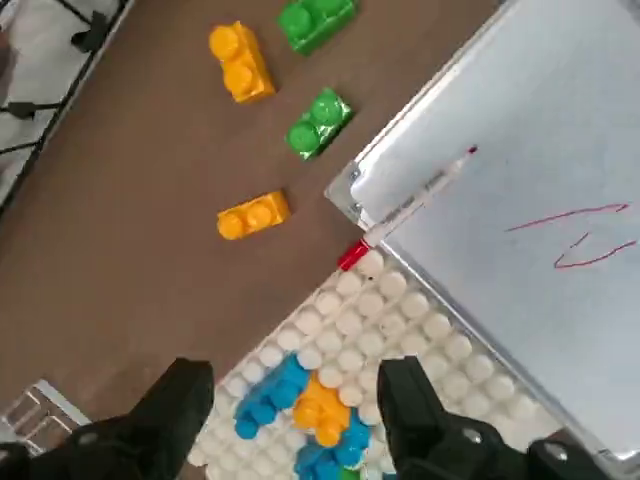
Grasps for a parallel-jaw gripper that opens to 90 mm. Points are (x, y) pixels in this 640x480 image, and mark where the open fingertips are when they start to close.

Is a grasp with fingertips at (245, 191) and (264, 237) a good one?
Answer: Yes

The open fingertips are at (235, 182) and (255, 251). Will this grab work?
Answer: Yes

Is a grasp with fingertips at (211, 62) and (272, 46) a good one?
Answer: Yes

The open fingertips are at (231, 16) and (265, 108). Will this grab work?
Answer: Yes

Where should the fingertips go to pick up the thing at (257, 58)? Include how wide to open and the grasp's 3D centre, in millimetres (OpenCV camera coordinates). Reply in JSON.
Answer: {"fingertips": [[221, 75], [268, 55]], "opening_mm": 51, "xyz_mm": [-74, -169, 364]}

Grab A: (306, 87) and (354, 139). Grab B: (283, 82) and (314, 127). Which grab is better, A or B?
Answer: A

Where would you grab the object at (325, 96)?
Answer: [[300, 106], [339, 142]]

